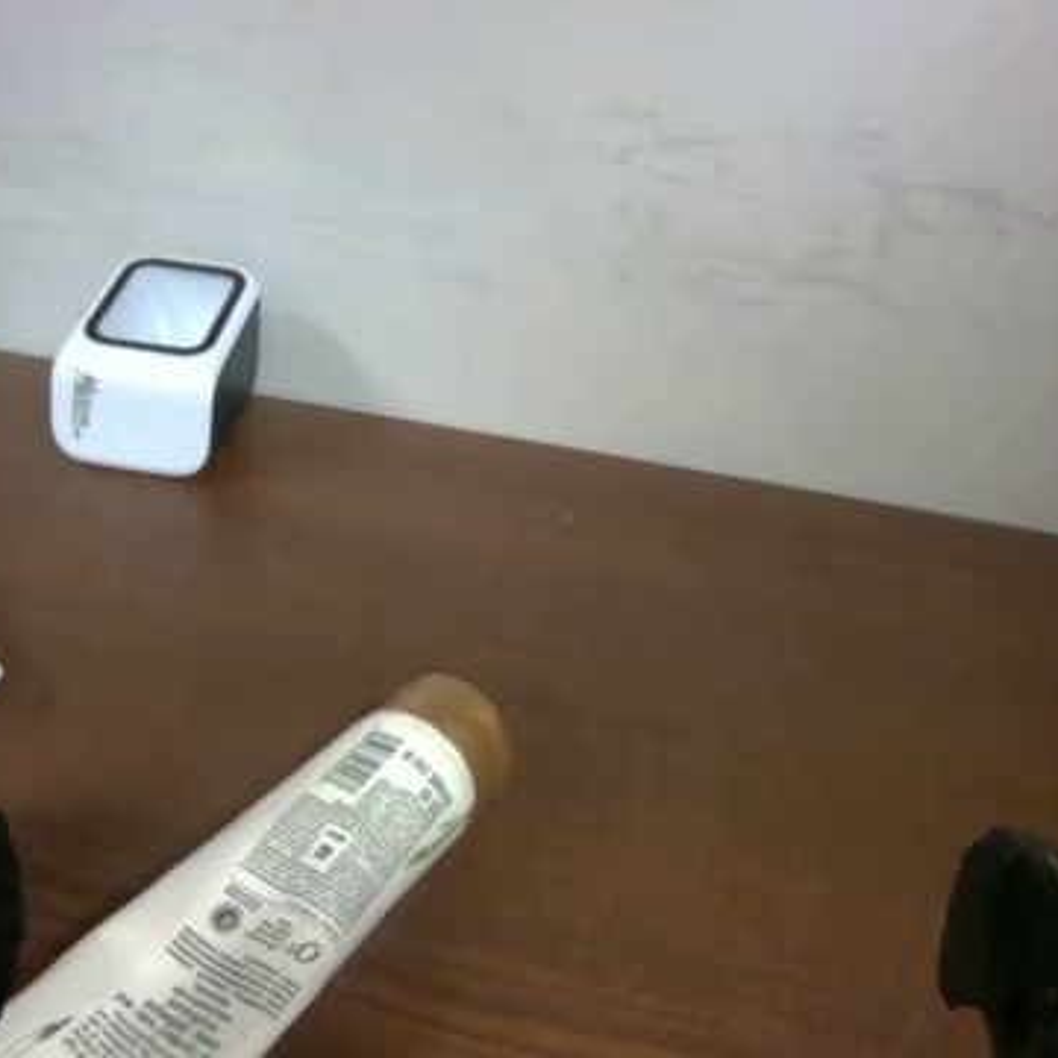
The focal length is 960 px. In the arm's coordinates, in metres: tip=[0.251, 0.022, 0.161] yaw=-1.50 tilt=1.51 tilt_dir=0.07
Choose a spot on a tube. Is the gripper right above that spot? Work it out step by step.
Tube: pixel (195, 974)
Going straight down, the gripper lands: below the picture
Offset right in the picture ≈ -0.054 m
Offset up in the picture ≈ 0.085 m
Picture right, in the arm's axes = (cos(yaw), sin(yaw)) = (cos(-1.50), sin(-1.50)) = (0.071, -0.997)
Picture up, in the arm's axes = (-sin(yaw), cos(yaw)) = (0.997, 0.071)
Move = offset right * picture right + offset up * picture up = -0.054 * (0.071, -0.997) + 0.085 * (0.997, 0.071) = (0.081, 0.060) m
Target = tip + move = (0.251, 0.022) + (0.081, 0.060) = (0.332, 0.082) m
Distance to move = sqrt(0.081^2 + 0.060^2) = 0.101 m
Lined up (within 0.02 m)? 0.101 >= 0.02, so no
